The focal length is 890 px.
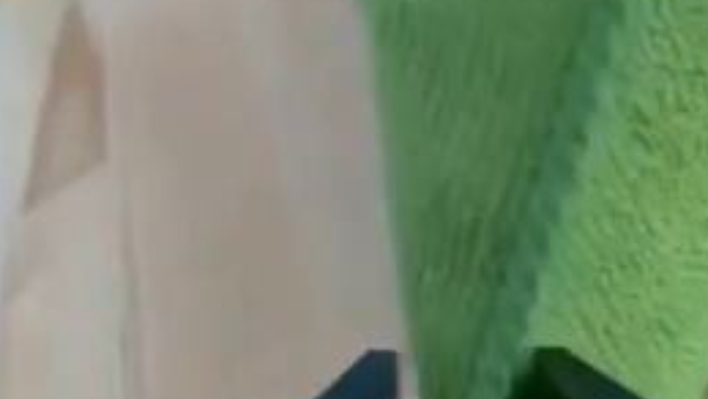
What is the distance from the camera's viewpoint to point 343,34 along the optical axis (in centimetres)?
23.5

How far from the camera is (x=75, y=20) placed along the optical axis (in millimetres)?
325

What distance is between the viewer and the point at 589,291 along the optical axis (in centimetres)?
10.5

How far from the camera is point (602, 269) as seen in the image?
4.15 inches

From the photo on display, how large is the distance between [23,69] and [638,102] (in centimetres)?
26.7

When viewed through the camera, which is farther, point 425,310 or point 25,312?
point 25,312

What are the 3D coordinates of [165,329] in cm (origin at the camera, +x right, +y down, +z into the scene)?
(-4.2, 3.0, 20.1)

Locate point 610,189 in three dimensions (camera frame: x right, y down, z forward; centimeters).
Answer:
(3.0, -0.1, 10.4)

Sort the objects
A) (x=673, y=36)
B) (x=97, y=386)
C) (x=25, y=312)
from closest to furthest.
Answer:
(x=673, y=36), (x=97, y=386), (x=25, y=312)

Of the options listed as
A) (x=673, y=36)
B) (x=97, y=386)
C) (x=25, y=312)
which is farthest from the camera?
(x=25, y=312)

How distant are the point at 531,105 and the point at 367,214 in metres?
0.089

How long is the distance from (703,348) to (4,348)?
17.4cm

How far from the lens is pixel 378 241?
0.184 meters

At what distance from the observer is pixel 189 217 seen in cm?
22.1

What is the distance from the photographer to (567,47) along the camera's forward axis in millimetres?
103

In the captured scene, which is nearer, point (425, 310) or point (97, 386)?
point (425, 310)

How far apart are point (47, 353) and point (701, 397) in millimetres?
154

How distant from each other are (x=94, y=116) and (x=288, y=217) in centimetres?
10.2

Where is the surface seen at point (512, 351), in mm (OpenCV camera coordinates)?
(18, 17, 100)

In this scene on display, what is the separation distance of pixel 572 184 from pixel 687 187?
19 mm

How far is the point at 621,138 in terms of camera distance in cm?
10.3

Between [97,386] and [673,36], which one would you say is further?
[97,386]

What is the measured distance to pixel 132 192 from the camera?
0.788 feet
